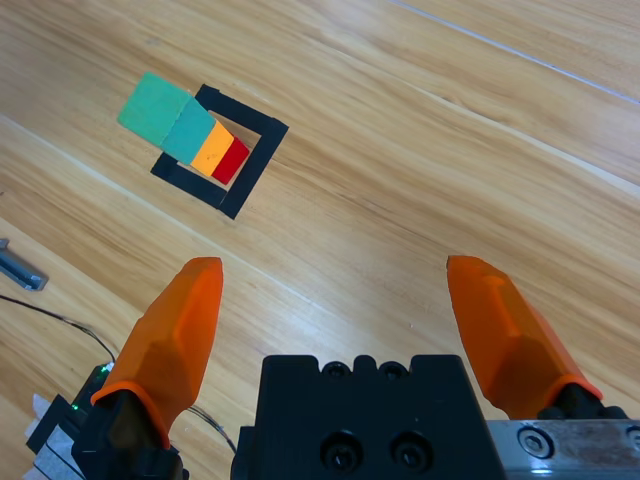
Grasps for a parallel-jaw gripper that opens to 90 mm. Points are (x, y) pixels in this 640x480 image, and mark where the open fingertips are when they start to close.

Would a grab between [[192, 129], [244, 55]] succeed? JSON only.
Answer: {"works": false, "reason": "finger_hits_object"}

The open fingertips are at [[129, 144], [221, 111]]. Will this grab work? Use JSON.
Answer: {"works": true}

